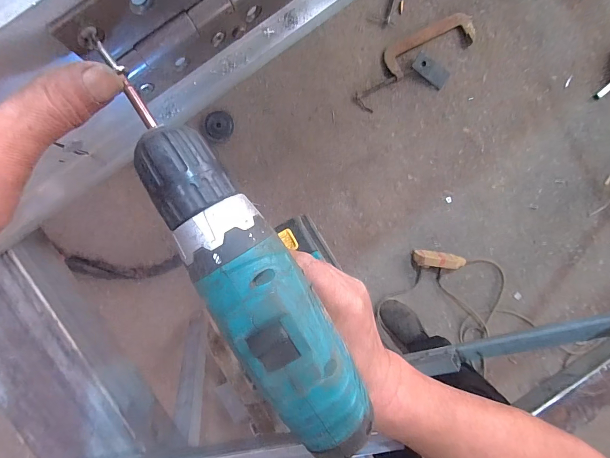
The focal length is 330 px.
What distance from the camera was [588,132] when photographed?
117.5cm

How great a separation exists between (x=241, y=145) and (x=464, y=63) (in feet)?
2.670

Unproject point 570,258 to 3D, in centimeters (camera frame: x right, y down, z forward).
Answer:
(95.9, 10.7, 119.5)

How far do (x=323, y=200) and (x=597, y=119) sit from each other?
101.8cm

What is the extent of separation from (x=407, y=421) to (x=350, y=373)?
4.13 inches

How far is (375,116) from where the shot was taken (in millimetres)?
1126

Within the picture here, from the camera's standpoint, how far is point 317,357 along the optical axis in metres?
0.152

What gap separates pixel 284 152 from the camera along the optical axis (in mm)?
1105

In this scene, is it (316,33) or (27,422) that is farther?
(316,33)

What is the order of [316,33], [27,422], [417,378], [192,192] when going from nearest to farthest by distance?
[192,192] → [417,378] → [27,422] → [316,33]

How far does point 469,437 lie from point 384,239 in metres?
0.918

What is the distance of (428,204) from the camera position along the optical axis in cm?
115.2

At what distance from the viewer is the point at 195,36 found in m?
0.201

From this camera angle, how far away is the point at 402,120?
1122 mm

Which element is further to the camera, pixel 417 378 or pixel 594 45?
pixel 594 45

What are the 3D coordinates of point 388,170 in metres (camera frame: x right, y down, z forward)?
(0.287, -0.201, 1.133)

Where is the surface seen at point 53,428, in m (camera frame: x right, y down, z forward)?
(-0.215, 0.171, 0.284)

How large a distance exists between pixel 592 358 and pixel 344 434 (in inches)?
15.74

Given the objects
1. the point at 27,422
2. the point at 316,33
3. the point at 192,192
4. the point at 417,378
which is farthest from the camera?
the point at 316,33

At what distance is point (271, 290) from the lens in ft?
0.495

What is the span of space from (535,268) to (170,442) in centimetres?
129.4

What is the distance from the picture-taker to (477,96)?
1.152 meters

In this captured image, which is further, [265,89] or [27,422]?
[265,89]
